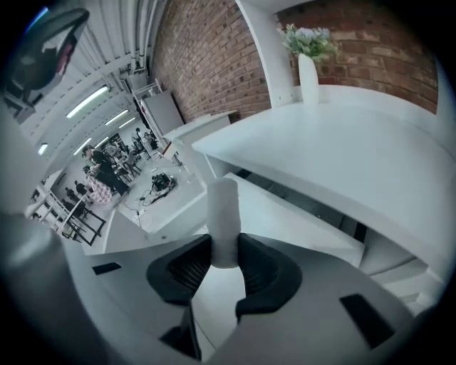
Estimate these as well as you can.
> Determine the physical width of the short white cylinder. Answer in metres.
0.034 m
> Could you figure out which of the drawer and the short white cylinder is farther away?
the drawer
